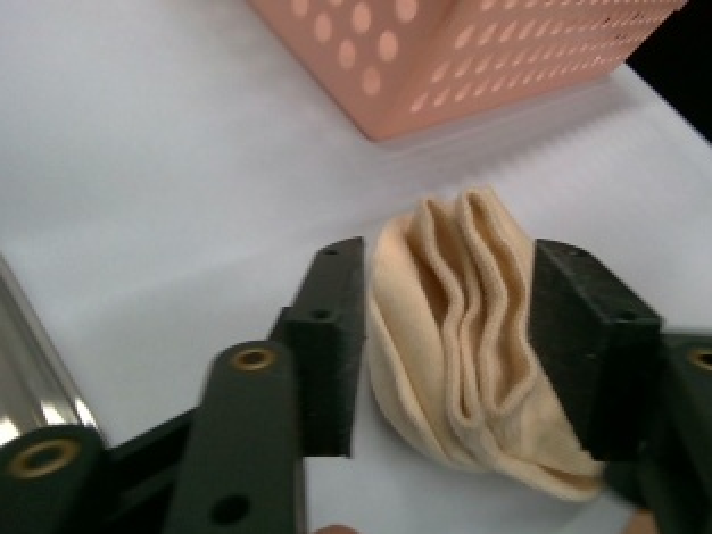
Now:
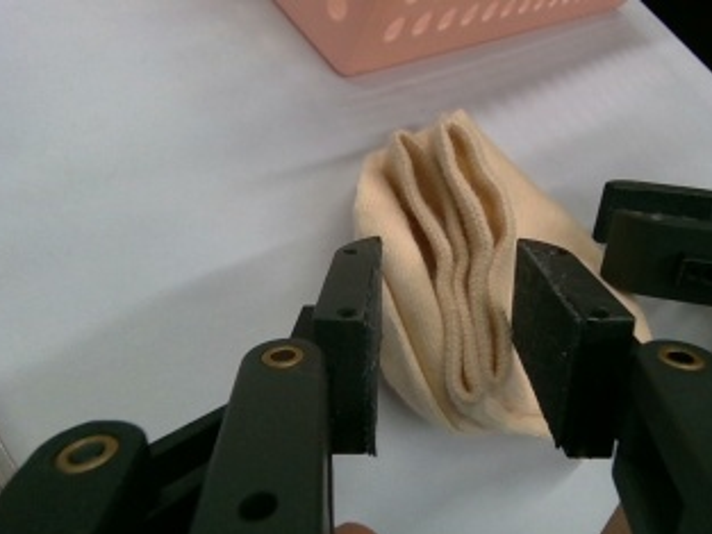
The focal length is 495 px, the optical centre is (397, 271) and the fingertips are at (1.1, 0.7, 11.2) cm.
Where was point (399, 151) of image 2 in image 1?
[424, 213]
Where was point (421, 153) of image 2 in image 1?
[444, 216]
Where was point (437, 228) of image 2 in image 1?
[453, 279]
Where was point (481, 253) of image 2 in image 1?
[496, 302]
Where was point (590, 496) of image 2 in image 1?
out of view
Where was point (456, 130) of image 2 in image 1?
[475, 198]
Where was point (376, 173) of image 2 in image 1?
[399, 233]
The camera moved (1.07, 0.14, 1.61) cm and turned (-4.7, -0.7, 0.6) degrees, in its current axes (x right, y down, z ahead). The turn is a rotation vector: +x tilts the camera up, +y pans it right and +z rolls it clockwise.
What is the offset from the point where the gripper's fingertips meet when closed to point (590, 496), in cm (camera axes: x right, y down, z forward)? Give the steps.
Match in image 1: out of view, so can't triangulate
Depth ≈ 13.8 cm
Right of the camera = (x − centre x) × depth ÷ focal length = (590 − 397) × 13.8 ÷ 495 = 5.4 cm
Down from the camera = (y − centre y) × depth ÷ focal length = (496 − 271) × 13.8 ÷ 495 = 6.3 cm
Offset = (right, down, depth) − fingertips = (5.4, 6.3, 13.8) − (1.1, 0.7, 11.2) = (4.3, 5.6, 2.6) cm
Is that point where the fingertips would close? no
